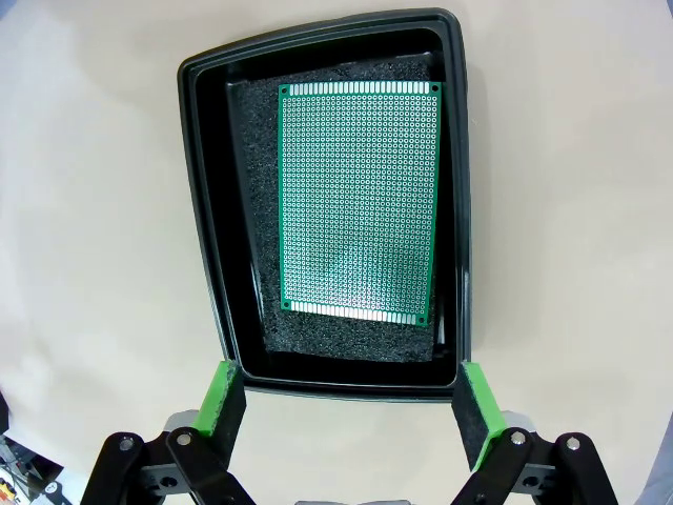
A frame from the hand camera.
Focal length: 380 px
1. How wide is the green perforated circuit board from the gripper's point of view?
Something like 79mm.
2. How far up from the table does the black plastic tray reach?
Its top is 32mm up.
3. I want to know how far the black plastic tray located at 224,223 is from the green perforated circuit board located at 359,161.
79mm or so.
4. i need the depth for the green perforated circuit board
About 180mm.
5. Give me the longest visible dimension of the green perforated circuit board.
It's 122mm long.
